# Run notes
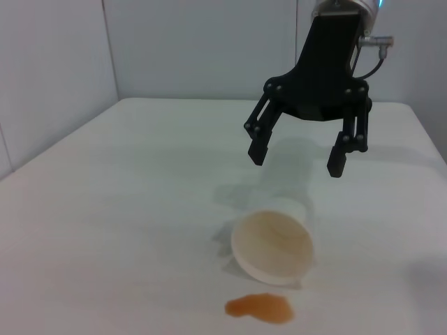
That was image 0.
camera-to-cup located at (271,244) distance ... 0.41 meters
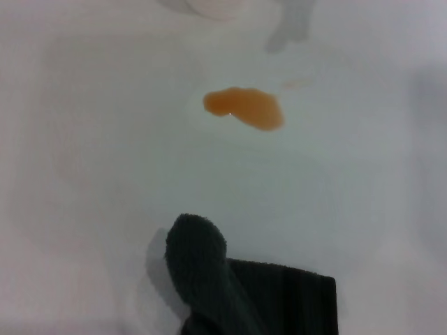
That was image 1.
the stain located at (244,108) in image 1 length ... 0.05 meters
